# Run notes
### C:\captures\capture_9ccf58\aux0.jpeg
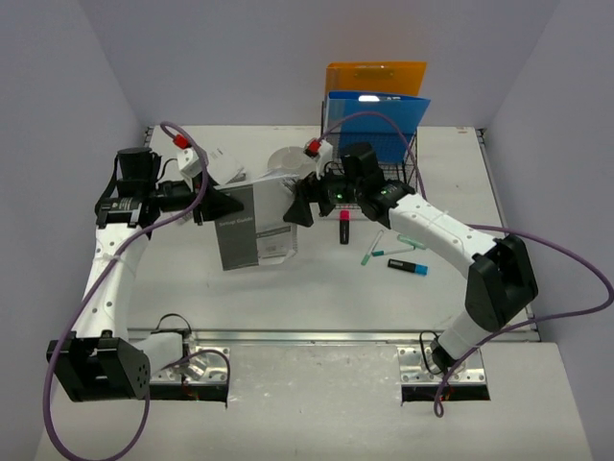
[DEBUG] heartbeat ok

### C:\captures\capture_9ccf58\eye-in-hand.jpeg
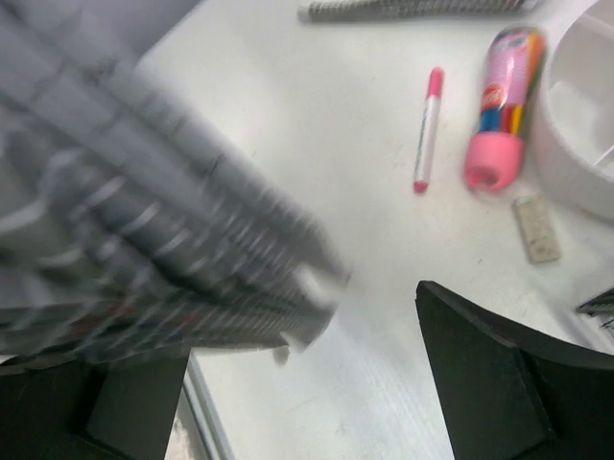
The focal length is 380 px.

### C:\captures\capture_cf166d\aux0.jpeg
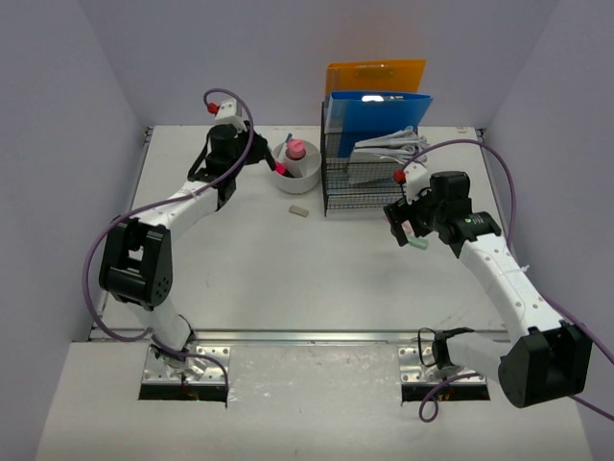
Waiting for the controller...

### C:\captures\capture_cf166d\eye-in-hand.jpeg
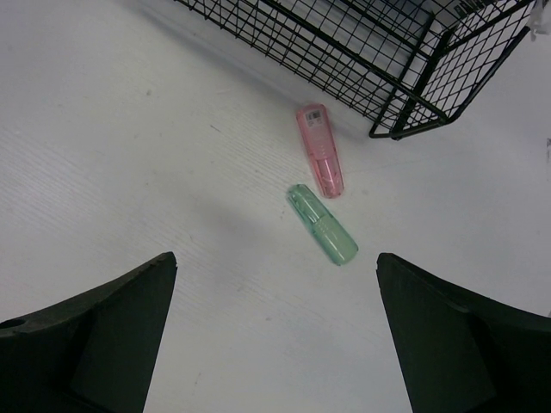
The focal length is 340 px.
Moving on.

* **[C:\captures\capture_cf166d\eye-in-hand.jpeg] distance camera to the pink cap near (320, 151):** 11.8 inches
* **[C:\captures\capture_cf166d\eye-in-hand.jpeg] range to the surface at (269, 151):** 12.0 inches
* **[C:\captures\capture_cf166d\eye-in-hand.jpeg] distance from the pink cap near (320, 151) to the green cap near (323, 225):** 2.6 inches
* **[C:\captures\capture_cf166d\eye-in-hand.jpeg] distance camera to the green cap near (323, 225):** 12.1 inches
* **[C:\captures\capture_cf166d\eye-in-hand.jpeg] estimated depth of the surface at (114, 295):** 3.8 inches
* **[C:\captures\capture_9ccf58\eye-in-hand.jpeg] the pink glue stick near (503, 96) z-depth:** 11.9 inches
